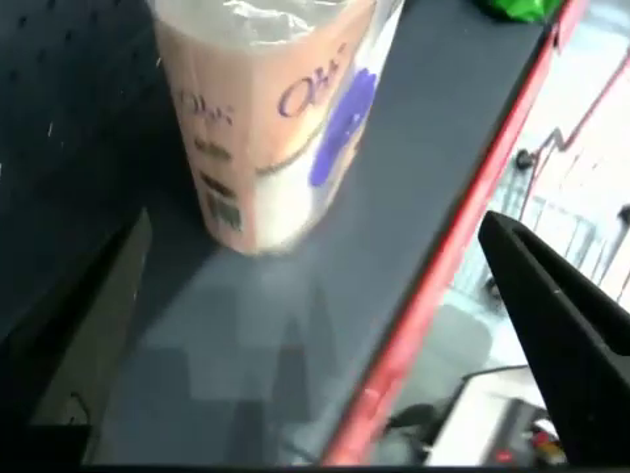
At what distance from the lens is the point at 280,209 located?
262mm

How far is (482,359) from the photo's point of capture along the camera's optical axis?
1.337 m

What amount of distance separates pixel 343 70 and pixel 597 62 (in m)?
2.134

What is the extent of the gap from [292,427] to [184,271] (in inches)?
5.19

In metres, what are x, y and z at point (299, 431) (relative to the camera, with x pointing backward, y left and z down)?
(-0.257, 0.010, 0.118)

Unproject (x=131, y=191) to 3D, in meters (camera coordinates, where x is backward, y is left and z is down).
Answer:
(-0.340, 0.150, -0.037)

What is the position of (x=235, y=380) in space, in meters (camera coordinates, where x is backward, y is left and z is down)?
(-0.271, 0.052, 0.092)

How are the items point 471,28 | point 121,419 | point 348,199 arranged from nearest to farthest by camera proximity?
point 121,419 < point 348,199 < point 471,28

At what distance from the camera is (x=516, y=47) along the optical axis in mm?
443

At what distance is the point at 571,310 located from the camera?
92mm

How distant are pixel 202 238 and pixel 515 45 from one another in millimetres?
364

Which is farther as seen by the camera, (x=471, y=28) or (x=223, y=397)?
(x=471, y=28)

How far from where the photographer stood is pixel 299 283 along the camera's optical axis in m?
0.305

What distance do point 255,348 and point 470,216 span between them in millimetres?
194

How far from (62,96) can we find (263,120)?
230mm

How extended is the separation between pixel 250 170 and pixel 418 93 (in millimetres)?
233

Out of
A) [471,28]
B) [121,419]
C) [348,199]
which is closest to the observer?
[121,419]

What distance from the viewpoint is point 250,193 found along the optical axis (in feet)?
0.787

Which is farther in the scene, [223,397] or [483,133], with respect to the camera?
[483,133]

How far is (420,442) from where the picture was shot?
115.3 centimetres

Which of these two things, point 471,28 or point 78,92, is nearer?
point 78,92

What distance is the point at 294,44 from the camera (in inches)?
6.33

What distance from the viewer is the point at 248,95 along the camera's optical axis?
0.576 ft
